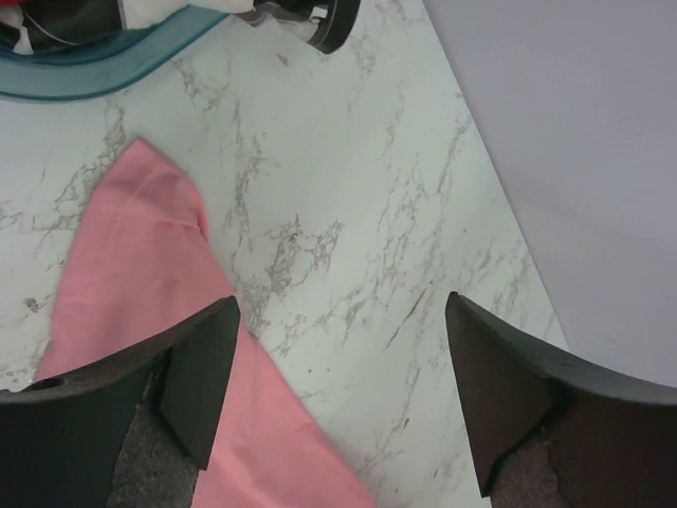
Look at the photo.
Suppose the teal basket at x=90, y=71 and a cup placed at the exact middle of the image trade positions. Which way does the teal basket at x=90, y=71 travel, right or left?
[A] right
[B] left
Answer: A
After spinning the image half a turn, is the teal basket at x=90, y=71 on the left-hand side?
[A] yes
[B] no
Answer: B
